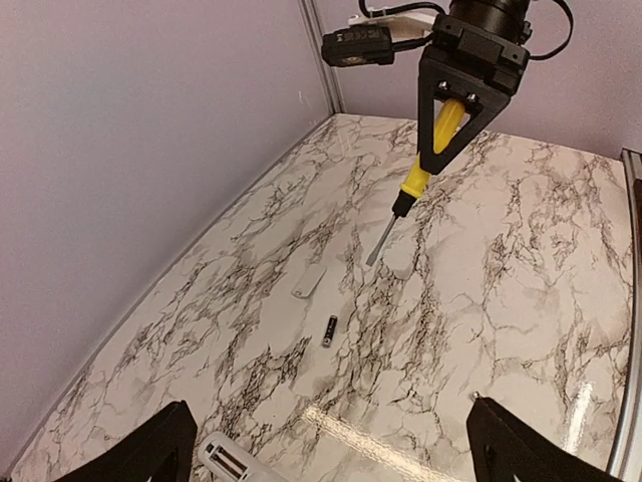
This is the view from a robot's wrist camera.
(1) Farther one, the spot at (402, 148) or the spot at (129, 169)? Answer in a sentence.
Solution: It would be the spot at (402, 148).
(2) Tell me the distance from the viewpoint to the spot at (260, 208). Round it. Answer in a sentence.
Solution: The depth is 25 inches.
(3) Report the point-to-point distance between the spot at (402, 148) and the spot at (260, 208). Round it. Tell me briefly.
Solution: Best guess: 12 inches.
